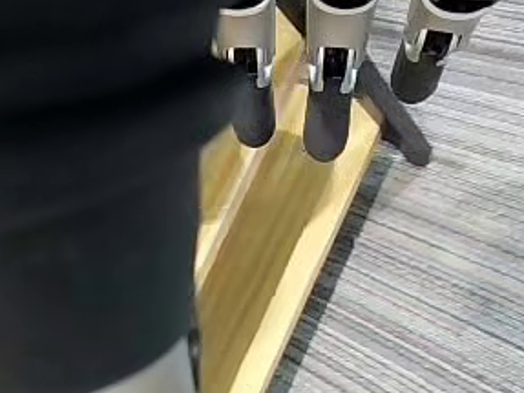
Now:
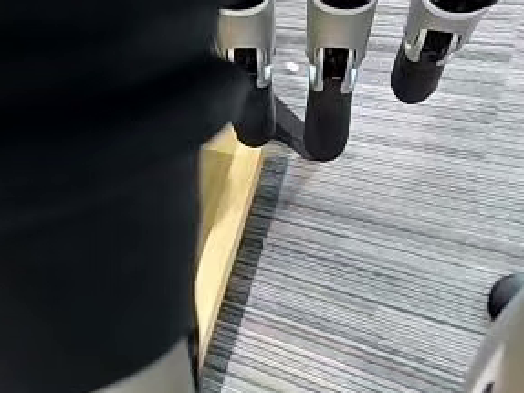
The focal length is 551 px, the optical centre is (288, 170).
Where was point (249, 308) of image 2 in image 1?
[331, 305]
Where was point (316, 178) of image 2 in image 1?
[418, 184]
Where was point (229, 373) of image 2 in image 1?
[303, 367]
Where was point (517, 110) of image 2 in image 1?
out of view
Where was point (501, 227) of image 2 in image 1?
out of view
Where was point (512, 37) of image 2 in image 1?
out of view
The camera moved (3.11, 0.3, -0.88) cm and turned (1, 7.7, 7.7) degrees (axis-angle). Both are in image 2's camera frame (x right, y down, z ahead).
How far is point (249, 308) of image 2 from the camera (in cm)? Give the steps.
In image 1: (331, 305)
Lens distortion: small
With the camera's turn undone = (331, 305) rotated by (-1, -7.7, -7.7) degrees = (275, 313)
Shift in x = 275 - 249 = 26 px
Pixels from centre = 275 - 288 = -13 px
Depth = (focal length * move right - pixels from centre * move ahead) / shift = (551 * 3.11 - (-13) * (-0.88)) / 26 = (1713.61 - 11.44) / 26 = 1702.17 / 26 = 65.5 cm
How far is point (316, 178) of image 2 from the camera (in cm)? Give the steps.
In image 1: (418, 184)
Lens distortion: small
With the camera's turn undone = (418, 184) rotated by (-1, -7.7, -7.7) degrees = (343, 181)
Shift in x = 343 - 316 = 27 px
Pixels from centre = 343 - 288 = 55 px
Depth = (focal length * move right - pixels from centre * move ahead) / shift = (551 * 3.11 - 55 * (-0.88)) / 27 = (1713.61 - (-48.4)) / 27 = 1762.01 / 27 = 65.3 cm
